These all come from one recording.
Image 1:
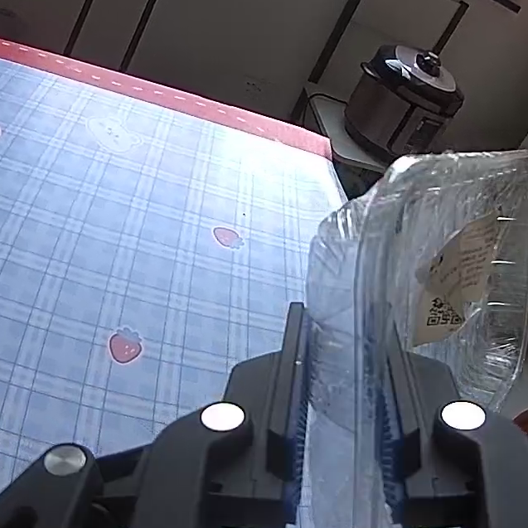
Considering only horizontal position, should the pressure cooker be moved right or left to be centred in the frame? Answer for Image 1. left
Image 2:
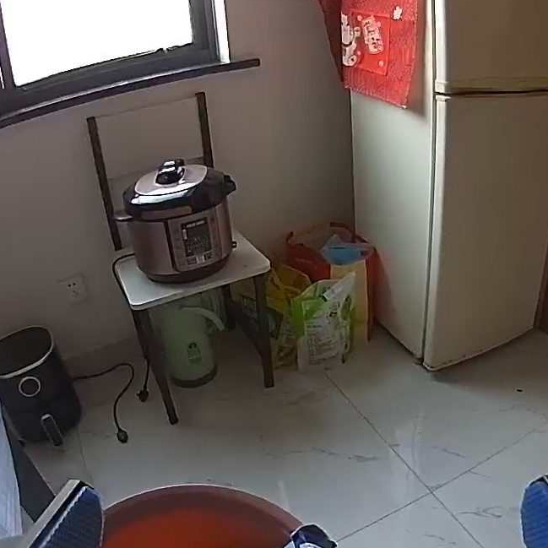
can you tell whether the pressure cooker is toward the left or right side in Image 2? left
